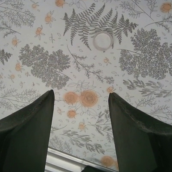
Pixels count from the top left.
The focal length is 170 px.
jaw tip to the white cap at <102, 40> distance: 23.4 centimetres
